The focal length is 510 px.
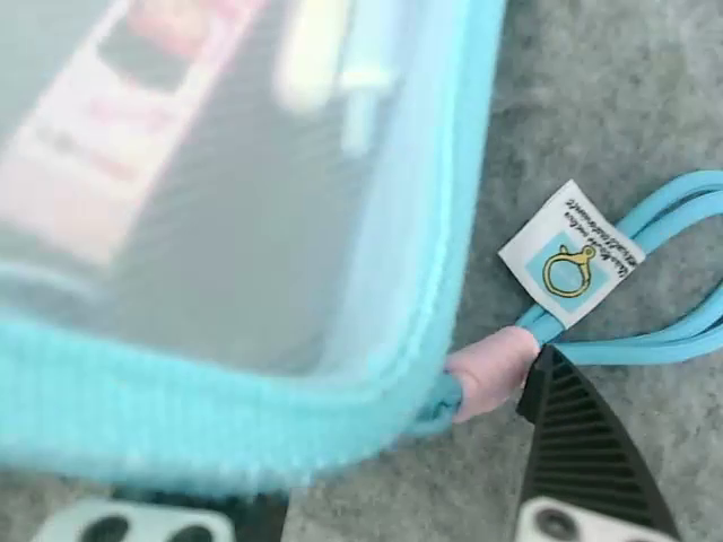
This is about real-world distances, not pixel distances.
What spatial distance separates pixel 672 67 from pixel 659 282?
0.200ft

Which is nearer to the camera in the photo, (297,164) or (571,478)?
(571,478)

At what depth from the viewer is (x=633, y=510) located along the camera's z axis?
0.089 metres

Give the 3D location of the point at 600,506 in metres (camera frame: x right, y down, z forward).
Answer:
(0.040, 0.041, 0.090)

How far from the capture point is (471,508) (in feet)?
0.464

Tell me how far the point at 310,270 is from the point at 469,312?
44 millimetres

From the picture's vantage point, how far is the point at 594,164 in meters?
0.141

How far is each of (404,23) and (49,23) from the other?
0.089 meters

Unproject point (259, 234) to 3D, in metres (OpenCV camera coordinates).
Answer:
(-0.029, -0.010, 0.131)

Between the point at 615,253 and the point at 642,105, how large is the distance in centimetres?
4.2

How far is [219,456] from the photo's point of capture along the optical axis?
9.2 cm

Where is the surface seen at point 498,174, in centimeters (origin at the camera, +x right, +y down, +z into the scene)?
(3.4, -2.6, 13.7)

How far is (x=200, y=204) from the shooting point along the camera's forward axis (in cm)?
12.9

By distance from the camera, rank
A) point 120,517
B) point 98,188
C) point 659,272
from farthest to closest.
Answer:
point 659,272 > point 98,188 > point 120,517

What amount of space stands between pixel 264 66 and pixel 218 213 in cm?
4.1

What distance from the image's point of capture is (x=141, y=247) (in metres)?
0.127

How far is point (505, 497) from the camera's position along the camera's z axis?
0.143 m

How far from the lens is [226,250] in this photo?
12.9 cm

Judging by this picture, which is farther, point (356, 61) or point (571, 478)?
point (356, 61)

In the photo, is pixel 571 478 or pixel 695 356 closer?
pixel 571 478

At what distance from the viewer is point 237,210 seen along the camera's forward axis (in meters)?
0.131

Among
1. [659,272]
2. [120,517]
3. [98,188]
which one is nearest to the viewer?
[120,517]

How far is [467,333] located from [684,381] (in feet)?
0.222
